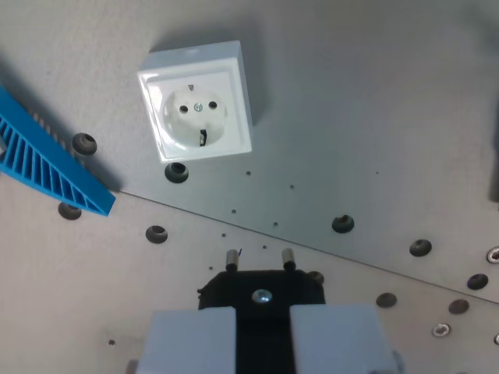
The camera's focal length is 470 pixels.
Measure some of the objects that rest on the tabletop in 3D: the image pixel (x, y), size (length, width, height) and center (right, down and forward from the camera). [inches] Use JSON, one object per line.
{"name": "white power socket", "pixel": [196, 103], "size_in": [2.4, 2.4, 2.0], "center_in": [-1.2, -2.3, 12.2]}

